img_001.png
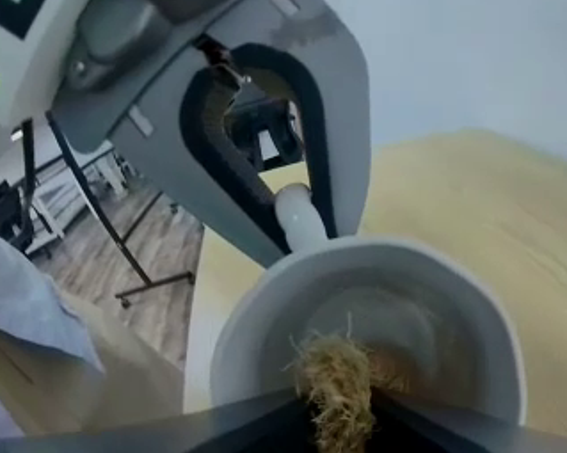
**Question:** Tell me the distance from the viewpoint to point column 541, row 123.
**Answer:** Roughly 34.0 centimetres from the viewpoint.

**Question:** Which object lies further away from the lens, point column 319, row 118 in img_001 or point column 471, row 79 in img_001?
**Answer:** point column 471, row 79 in img_001

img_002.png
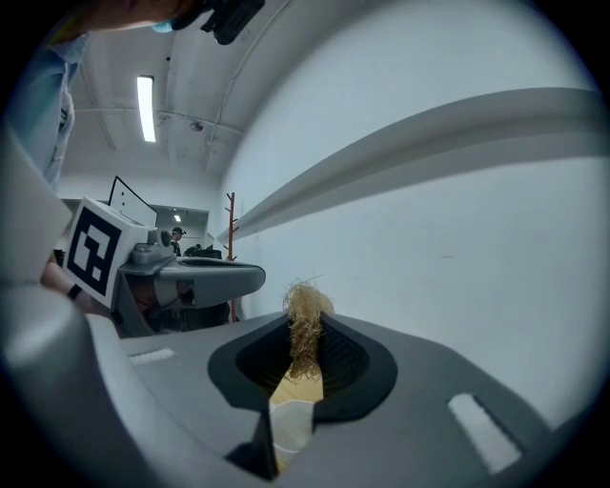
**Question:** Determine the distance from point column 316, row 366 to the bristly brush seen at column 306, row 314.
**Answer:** Around 4.5 centimetres.

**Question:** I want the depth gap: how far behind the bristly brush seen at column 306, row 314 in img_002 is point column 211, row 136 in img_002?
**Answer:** My estimate is 173.7 centimetres.

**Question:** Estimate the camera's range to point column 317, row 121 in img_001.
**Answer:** It's about 9.8 centimetres away.

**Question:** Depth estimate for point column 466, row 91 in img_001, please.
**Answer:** 51.3 centimetres.

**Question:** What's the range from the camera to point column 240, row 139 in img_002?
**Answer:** That's 190.4 centimetres.

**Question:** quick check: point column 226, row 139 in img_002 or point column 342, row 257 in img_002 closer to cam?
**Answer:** It looks like point column 342, row 257 in img_002 is nearer.

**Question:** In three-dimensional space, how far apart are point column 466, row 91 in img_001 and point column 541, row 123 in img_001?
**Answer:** The distance is about 21.9 centimetres.

